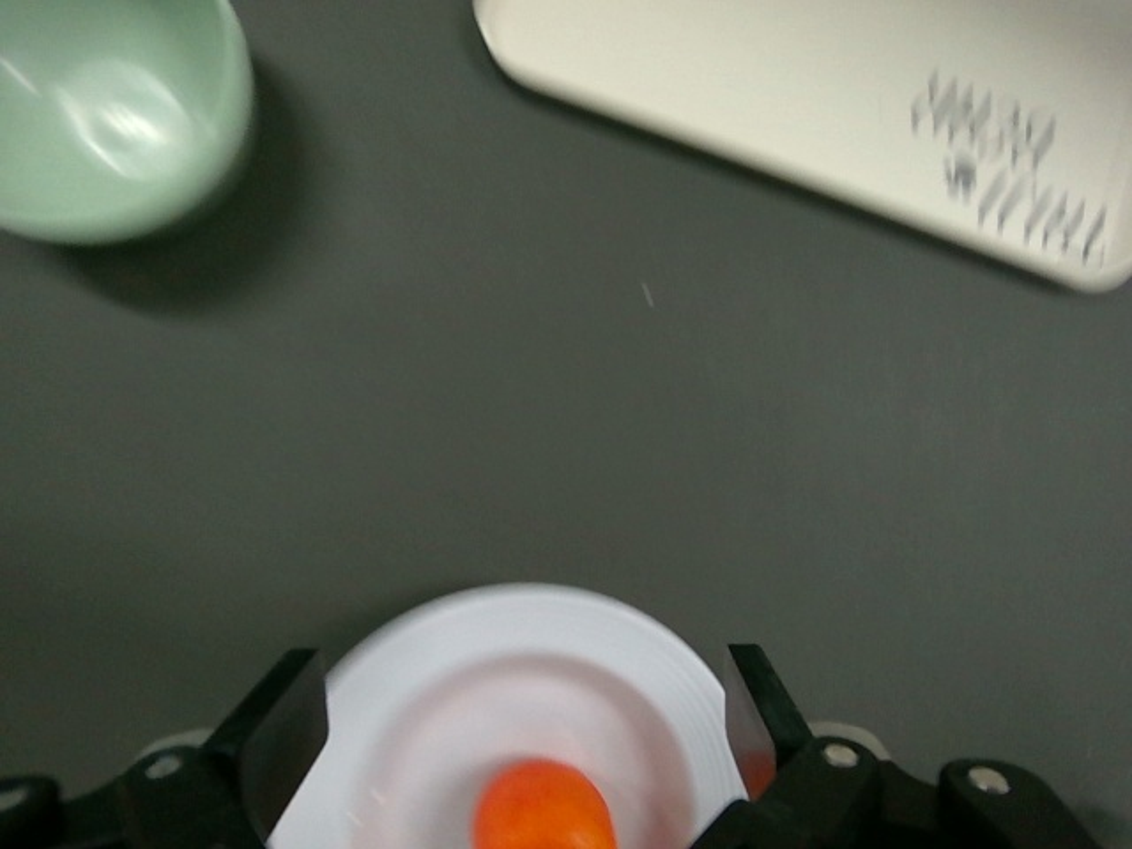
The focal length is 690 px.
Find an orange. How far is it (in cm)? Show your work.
Location: (540, 803)
Edges: (478, 803), (605, 803)
Span in pixels = 605 − 478 = 127 px
Real span ≈ 6.0 cm
Distance = focal length × real span / span in pixels = 690 × 6.0 / 127 = 32.6 cm
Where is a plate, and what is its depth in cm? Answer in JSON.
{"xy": [492, 676], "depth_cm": 32.5}
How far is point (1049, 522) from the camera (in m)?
0.375
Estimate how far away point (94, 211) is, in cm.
30.0
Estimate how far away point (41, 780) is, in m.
0.102
